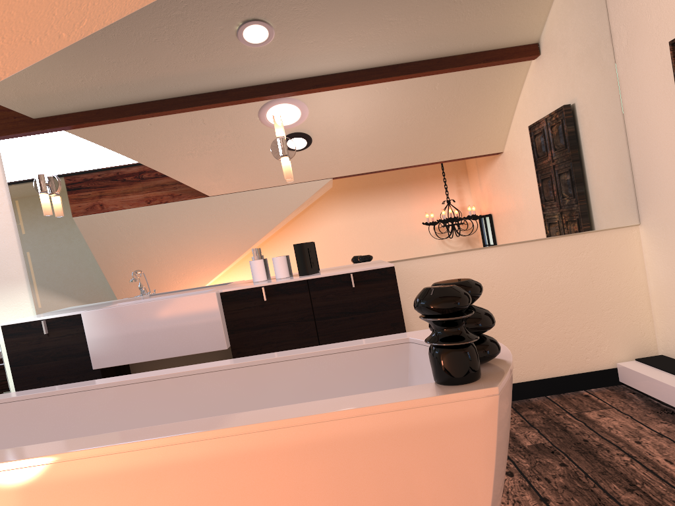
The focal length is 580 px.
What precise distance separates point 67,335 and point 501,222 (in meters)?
2.22

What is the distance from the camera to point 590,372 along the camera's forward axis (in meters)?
3.14

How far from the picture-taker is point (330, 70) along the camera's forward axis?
305cm

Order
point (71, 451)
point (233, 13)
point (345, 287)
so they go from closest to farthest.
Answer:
point (71, 451) → point (345, 287) → point (233, 13)

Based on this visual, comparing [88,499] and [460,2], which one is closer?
[88,499]

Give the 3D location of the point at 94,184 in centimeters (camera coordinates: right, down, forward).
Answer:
(-126, -48, 304)

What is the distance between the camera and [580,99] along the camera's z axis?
306cm

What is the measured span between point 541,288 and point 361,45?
1.60m

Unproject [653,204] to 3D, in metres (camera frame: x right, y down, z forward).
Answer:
(1.59, -0.36, 2.94)

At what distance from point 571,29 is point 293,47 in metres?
1.46

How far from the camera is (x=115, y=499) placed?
3.84ft

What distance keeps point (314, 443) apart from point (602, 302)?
8.05ft

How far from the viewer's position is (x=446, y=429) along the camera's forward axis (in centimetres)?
116

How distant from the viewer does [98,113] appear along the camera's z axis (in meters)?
3.03

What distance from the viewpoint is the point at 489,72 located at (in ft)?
10.0

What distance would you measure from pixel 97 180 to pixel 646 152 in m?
2.80

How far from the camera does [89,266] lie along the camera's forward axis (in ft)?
10.0

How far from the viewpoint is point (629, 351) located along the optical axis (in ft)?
10.3

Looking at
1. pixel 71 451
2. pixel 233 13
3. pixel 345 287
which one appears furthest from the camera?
pixel 233 13

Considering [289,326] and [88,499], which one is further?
[289,326]

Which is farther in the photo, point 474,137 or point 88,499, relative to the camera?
point 474,137

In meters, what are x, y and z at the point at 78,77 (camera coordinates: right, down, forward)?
(-1.35, -1.03, 3.03)

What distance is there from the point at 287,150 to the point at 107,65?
1043mm
